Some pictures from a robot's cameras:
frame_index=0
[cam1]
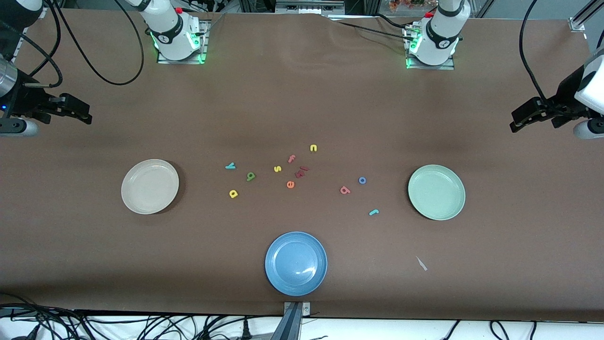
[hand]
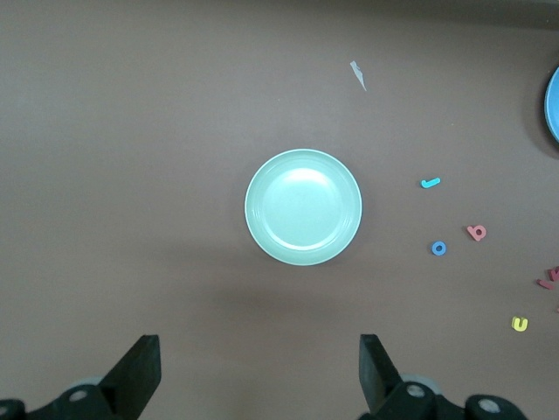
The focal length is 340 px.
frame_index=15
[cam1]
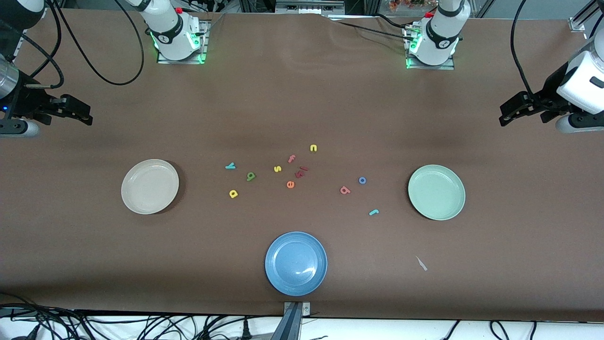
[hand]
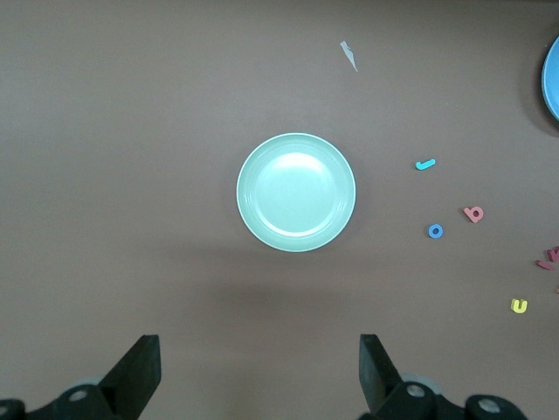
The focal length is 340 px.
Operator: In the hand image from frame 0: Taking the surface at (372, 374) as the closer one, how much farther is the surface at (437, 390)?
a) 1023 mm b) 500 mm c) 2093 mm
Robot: b) 500 mm
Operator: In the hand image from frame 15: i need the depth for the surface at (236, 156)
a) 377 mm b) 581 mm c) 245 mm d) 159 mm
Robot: b) 581 mm
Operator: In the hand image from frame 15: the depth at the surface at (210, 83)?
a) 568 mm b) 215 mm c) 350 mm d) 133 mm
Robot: a) 568 mm
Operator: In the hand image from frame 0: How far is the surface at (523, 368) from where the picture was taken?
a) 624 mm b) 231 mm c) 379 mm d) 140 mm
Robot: a) 624 mm
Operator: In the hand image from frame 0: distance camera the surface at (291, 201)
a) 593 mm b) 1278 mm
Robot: a) 593 mm
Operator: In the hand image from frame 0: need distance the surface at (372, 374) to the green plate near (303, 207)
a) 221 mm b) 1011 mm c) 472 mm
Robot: c) 472 mm
